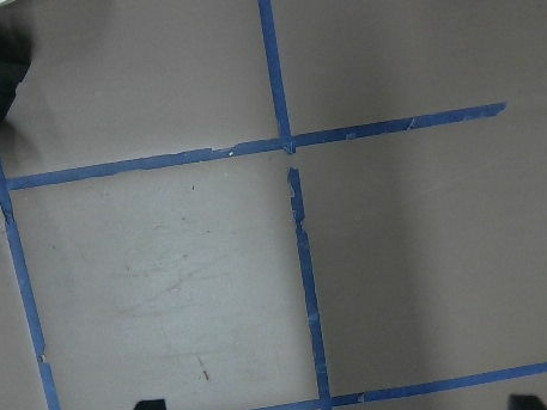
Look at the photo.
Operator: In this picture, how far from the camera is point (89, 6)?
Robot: I'd estimate 44.5 cm.
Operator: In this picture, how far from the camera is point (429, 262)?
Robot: I'd estimate 48.1 cm.
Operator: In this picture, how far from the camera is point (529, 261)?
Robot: I'd estimate 48.0 cm.
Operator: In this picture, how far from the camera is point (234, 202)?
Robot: I'd estimate 47.2 cm.
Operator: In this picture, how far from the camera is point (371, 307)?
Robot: I'd estimate 48.7 cm.
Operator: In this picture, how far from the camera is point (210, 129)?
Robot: I'd estimate 46.2 cm.
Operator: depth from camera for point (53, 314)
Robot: I'd estimate 48.7 cm.
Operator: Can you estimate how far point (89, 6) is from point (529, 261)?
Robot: 42.5 cm
